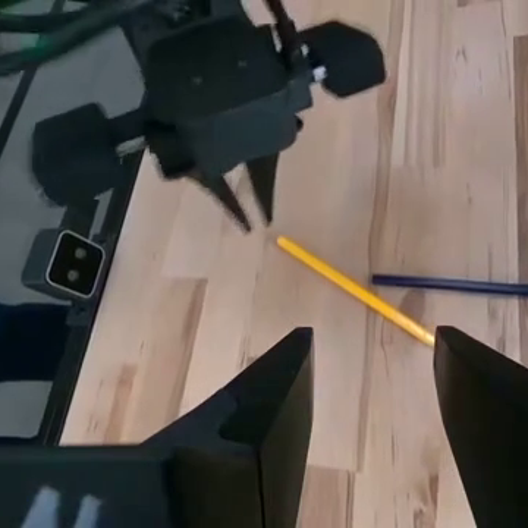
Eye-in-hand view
If the dark pencil located at (x=458, y=285) were stacked directly on top of the yellow pencil located at (x=373, y=301), which way would the dark pencil located at (x=458, y=285) have to shift sideways in the image: left or right?
[A] left
[B] right
Answer: A
From the camera's view, which side of the dark pencil located at (x=458, y=285) should I push, right or left, to slide it toward the yellow pencil located at (x=373, y=301)?
[A] right
[B] left
Answer: A
